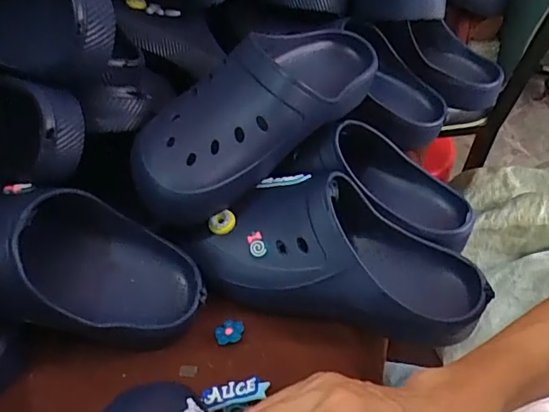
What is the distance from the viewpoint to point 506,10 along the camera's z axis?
922 mm

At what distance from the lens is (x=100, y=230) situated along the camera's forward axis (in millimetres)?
442

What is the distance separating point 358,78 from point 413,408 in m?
0.325

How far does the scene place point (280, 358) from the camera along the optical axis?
431 mm

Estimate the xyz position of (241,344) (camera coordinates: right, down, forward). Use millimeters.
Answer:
(-29, 120, 431)

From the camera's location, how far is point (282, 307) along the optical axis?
443mm

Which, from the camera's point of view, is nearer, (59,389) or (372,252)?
(59,389)

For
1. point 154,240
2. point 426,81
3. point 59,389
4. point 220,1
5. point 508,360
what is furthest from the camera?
point 426,81

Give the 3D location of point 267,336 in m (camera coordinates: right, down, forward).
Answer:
(-0.006, 0.115, 0.439)

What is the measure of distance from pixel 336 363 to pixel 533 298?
1.668ft

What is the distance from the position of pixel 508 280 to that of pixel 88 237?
672mm

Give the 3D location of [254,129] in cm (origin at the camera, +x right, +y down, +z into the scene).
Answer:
(-1.7, -6.4, 42.0)

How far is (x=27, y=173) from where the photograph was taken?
392mm

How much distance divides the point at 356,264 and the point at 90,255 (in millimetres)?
230

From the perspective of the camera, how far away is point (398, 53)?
63.8 cm

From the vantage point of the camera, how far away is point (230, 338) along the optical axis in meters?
0.430

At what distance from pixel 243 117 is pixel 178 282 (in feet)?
0.504

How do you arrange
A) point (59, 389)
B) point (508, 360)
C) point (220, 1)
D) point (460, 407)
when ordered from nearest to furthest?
point (460, 407)
point (508, 360)
point (59, 389)
point (220, 1)

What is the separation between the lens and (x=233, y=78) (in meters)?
0.439

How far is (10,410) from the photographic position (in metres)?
0.386

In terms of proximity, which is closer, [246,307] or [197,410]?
[197,410]

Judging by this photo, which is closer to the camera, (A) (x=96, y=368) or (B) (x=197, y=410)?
(B) (x=197, y=410)

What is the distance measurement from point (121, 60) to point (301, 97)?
166mm
